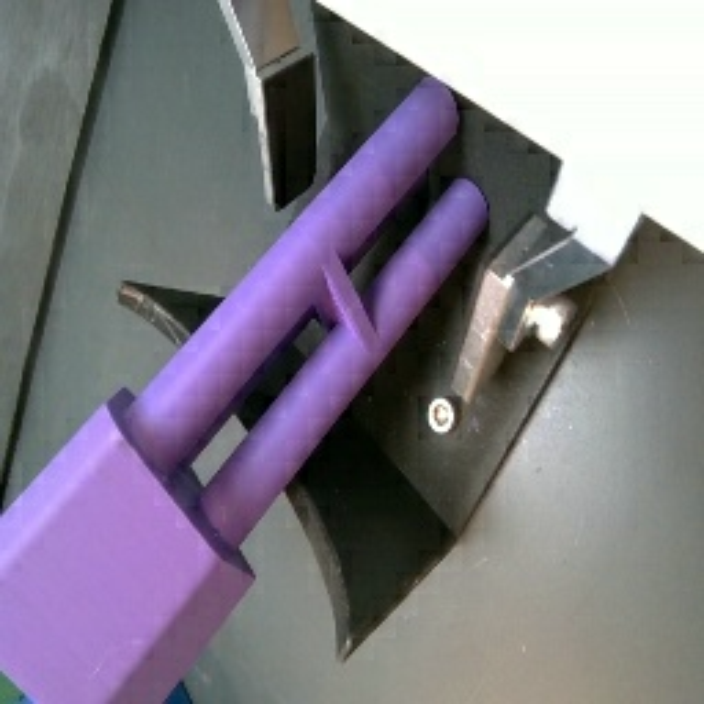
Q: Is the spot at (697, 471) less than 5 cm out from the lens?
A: Nope
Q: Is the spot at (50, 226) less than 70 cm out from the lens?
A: Yep
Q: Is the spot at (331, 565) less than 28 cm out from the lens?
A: Yep
